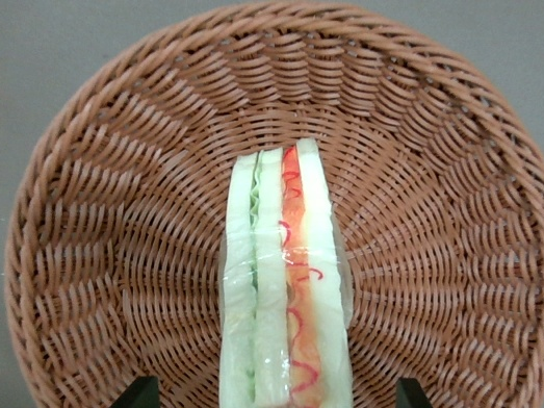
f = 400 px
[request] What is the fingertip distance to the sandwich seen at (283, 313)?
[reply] About 3.3 centimeters.
